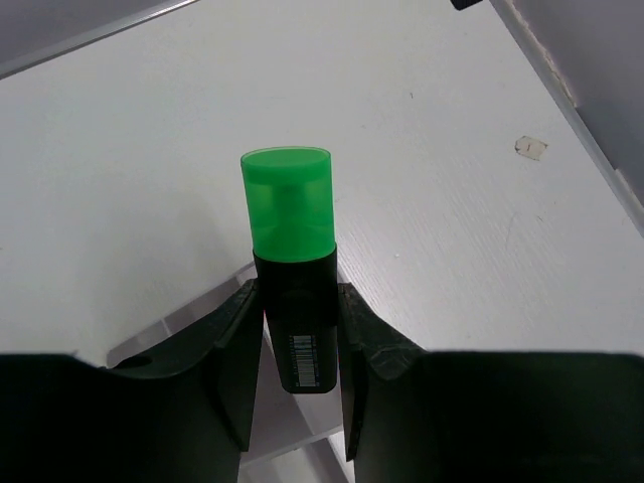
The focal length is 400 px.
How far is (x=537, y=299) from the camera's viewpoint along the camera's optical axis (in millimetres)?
349

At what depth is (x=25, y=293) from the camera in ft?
1.003

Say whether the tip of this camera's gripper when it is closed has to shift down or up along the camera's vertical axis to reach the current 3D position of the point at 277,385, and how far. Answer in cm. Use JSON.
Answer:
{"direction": "down", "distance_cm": 5.8}

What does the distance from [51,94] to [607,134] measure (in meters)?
0.516

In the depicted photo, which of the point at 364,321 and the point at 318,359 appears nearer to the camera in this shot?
the point at 364,321

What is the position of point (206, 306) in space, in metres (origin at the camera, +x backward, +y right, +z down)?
(-0.229, -0.062, 0.035)

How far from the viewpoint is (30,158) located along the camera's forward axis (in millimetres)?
323

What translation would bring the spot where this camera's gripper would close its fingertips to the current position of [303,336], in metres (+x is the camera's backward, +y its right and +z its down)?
(0.010, 0.001, 0.015)

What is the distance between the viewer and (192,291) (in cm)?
31.9

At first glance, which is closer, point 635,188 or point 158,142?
point 158,142

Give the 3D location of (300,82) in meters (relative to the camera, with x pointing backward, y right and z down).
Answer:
(-0.359, -0.013, -0.149)

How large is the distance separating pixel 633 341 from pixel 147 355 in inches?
16.80

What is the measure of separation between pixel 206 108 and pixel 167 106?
3.4 centimetres

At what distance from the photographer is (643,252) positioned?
0.368m

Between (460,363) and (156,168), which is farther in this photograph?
(156,168)

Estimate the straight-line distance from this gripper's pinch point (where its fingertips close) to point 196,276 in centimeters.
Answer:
19.4

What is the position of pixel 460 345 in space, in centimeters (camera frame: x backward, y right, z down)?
(-33.4, 12.4, 8.5)

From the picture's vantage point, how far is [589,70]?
0.378 meters

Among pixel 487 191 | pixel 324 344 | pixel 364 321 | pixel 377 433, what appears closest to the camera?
pixel 377 433

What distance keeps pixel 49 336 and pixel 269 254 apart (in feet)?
0.889

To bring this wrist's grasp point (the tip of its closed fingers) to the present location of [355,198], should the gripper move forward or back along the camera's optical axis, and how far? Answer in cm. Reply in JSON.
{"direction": "forward", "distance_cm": 19.7}

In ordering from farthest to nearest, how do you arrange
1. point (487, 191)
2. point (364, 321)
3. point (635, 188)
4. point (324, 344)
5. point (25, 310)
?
point (635, 188) → point (487, 191) → point (25, 310) → point (324, 344) → point (364, 321)

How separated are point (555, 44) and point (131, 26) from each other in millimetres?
413

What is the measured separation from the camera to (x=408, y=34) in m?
0.379

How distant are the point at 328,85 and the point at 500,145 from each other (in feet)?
0.561

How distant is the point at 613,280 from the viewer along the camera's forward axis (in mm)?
360

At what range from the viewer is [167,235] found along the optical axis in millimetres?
324
